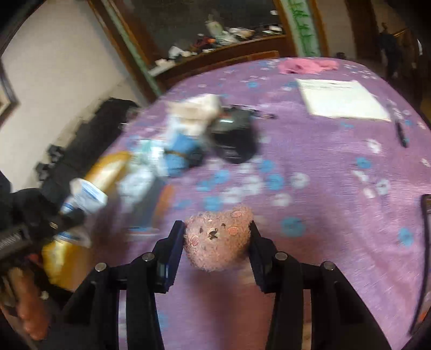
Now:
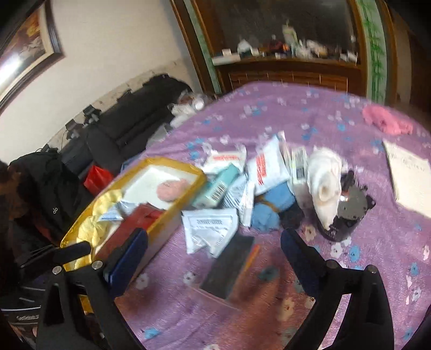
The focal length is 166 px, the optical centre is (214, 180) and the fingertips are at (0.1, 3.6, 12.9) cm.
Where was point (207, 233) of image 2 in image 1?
[135, 191]
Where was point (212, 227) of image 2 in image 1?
[138, 185]
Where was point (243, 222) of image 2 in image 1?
[159, 173]
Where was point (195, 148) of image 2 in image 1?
[131, 143]
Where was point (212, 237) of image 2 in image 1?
[139, 192]
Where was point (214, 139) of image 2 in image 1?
[144, 132]
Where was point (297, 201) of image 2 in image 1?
[198, 143]
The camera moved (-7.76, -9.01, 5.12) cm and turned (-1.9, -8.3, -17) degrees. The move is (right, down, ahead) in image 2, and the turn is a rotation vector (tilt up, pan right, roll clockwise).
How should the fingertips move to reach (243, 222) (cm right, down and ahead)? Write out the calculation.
Match in image 1: (159, 173)
Lens distortion: small
Without the rotation = (159, 173) rotated by (1.9, 8.3, 17) degrees = (189, 156)
Parallax in y = 156 - 222 = -66 px
Pixels from centre = 156 - 180 = -24 px
Depth = (focal length × move down - pixels from centre × move ahead) / parallax = (166 × (-9.01) - (-24) × 5.12) / (-66) = (-1495.66 - (-122.88)) / (-66) = -1372.78 / (-66) = 20.8 cm
Right of the camera = (x - centre x) × depth / focal length = (243 - 214) × 20.8 / 166 = 3.6 cm
Down from the camera = (y - centre y) × depth / focal length = (222 - 180) × 20.8 / 166 = 5.3 cm
Offset = (right, down, depth) - fingertips = (3.6, 5.3, 20.8) - (0.1, 3.6, 12.9) = (3.5, 1.7, 7.9) cm
Between the fingers? no
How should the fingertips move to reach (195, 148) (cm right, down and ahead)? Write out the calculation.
Match in image 1: (131, 143)
Lens distortion: too large to triangulate
Depth ≈ 35.3 cm
Right of the camera ≈ -4.1 cm
Down from the camera ≈ -7.1 cm
Offset = (right, down, depth) - fingertips = (-4.1, -7.1, 35.3) - (0.1, 3.6, 12.9) = (-4.2, -10.7, 22.4) cm
Between the fingers? no
